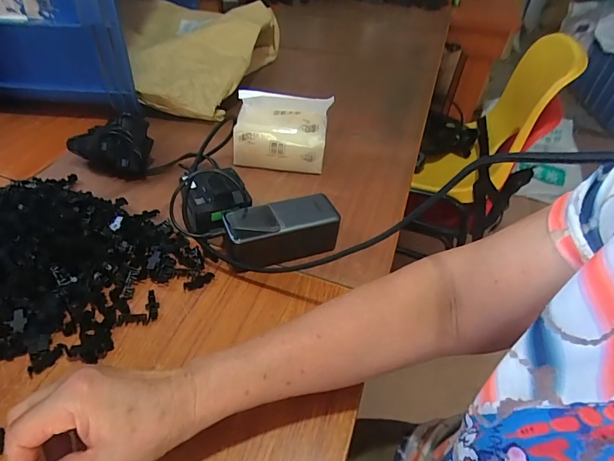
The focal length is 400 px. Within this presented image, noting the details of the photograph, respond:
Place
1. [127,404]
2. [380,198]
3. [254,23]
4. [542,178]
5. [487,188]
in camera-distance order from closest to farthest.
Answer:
[127,404] < [380,198] < [254,23] < [487,188] < [542,178]

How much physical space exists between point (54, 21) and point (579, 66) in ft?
2.96

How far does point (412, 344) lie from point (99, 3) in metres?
0.60

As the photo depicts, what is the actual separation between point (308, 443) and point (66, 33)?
647 mm

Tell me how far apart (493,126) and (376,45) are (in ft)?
1.20

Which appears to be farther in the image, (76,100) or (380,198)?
(76,100)

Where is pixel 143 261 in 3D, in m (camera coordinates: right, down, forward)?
(-0.187, 0.035, 0.448)

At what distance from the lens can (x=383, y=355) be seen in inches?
12.60

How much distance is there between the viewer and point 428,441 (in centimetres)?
42.5

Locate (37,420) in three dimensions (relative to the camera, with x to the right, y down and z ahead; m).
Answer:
(-0.168, 0.118, 0.239)

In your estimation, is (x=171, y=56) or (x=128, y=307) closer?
(x=128, y=307)

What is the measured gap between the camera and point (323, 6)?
4.166 ft

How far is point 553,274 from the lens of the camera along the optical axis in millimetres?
253

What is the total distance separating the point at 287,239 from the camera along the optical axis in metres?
0.45

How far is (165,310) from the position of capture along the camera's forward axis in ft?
1.33

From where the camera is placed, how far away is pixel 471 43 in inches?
55.81

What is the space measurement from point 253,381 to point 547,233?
0.717 ft

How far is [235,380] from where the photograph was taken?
289 millimetres

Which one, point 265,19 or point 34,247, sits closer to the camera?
point 34,247

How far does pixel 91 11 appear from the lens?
0.56m

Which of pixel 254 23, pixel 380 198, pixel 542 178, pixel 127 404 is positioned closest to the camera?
pixel 127 404

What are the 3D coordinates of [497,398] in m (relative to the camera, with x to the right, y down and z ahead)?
(0.115, 0.102, 0.255)

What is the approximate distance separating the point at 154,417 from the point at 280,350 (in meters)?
0.10
